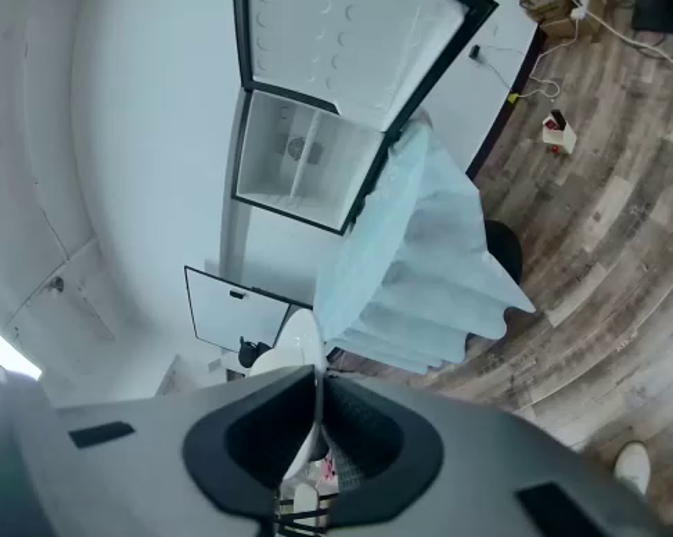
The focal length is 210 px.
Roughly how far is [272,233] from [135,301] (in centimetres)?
229.0

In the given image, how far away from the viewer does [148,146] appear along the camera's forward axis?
0.908 m

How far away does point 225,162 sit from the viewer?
1030mm

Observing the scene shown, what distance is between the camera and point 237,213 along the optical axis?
1.352 m

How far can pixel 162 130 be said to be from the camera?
86.4cm

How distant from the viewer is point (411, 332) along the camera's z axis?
1.668ft

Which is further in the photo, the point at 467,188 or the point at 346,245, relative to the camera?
the point at 346,245

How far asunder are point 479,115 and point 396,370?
1606 millimetres

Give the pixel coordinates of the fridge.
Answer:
(313,154)

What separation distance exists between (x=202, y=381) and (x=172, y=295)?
1.882 metres

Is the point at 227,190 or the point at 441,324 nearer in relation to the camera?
the point at 441,324

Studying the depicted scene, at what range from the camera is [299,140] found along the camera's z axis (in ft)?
2.362

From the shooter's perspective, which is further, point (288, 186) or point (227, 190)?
point (227, 190)

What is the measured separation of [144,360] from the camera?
2.109 meters

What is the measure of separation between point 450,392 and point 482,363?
0.734 feet

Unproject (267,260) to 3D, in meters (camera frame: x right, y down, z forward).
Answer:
(-0.553, -0.060, 1.630)

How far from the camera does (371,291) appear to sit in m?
0.447

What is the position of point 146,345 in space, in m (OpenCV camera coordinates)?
(-2.717, 1.153, 2.237)
